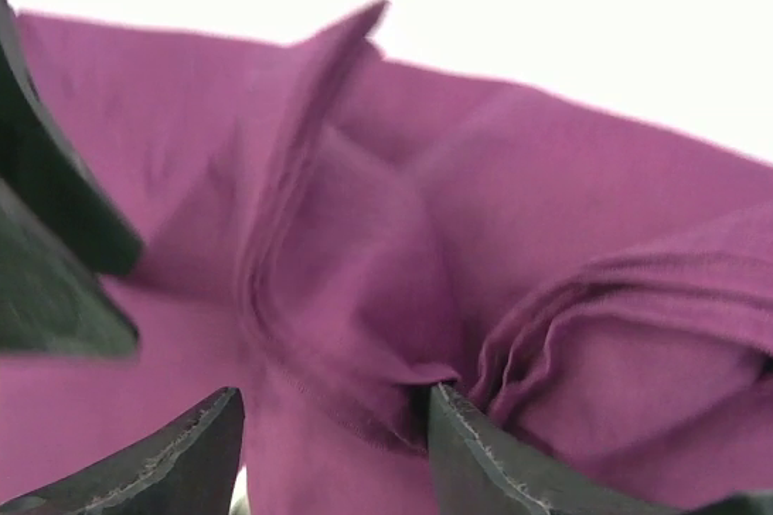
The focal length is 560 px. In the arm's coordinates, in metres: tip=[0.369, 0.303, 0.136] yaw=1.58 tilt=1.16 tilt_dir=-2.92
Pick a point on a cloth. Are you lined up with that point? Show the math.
Cloth: pixel (370, 228)
Going straight down, the gripper lands at: (358, 401)
Offset right in the picture ≈ 0.001 m
Offset up in the picture ≈ 0.058 m
Picture right, in the arm's axes = (cos(yaw), sin(yaw)) = (cos(1.58), sin(1.58)) = (-0.009, 1.000)
Picture up, in the arm's axes = (-sin(yaw), cos(yaw)) = (-1.000, -0.009)
Move = offset right * picture right + offset up * picture up = 0.001 * (-0.009, 1.000) + 0.058 * (-1.000, -0.009) = (-0.058, 0.000) m
Target = tip + move = (0.369, 0.303) + (-0.058, 0.000) = (0.311, 0.303) m
Length of the move = sqrt((-0.058)^2 + 0.000^2) = 0.058 m
Lined up (within 0.02 m)? 0.058 >= 0.02, so no
